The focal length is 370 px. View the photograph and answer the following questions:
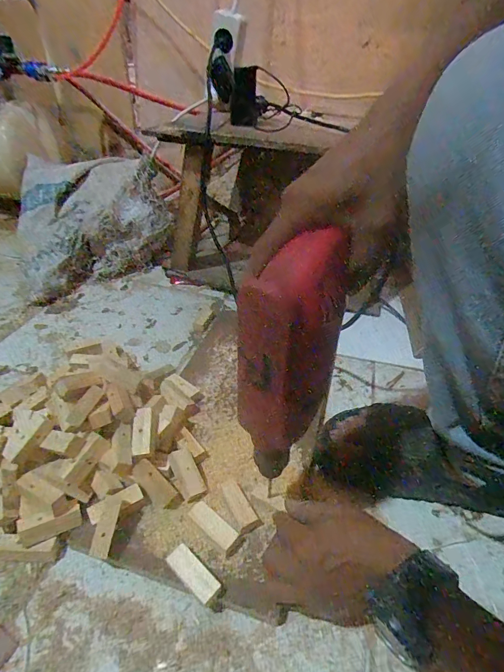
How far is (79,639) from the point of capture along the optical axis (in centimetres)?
30.9

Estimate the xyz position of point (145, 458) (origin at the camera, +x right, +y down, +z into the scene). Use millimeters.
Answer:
(-111, 127, 385)

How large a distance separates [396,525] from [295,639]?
0.16 m

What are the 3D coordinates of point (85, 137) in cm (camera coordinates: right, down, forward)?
(-49.0, -58.5, 109.4)

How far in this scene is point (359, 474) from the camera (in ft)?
1.46

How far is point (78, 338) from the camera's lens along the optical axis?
616mm

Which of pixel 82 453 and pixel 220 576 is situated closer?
pixel 220 576

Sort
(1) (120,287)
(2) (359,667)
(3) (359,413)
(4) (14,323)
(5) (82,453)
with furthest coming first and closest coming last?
(1) (120,287)
(4) (14,323)
(3) (359,413)
(5) (82,453)
(2) (359,667)

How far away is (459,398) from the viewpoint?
0.31 m

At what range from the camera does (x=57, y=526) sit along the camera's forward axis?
0.35m

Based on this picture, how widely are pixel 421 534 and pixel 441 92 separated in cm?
40.6

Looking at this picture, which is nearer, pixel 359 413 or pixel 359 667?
pixel 359 667

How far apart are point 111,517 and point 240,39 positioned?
0.85 metres

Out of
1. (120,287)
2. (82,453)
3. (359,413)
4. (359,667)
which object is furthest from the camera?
(120,287)

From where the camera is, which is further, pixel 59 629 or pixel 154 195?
pixel 154 195

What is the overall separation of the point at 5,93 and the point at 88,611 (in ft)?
3.33

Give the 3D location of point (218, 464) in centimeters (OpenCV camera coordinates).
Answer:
(-3.9, 14.8, 42.8)

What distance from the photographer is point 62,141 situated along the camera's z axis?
3.545 feet

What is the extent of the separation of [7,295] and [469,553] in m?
0.80

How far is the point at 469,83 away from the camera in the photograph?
202 mm

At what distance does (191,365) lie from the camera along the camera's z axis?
569mm

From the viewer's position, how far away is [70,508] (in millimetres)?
361

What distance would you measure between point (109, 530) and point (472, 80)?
428mm
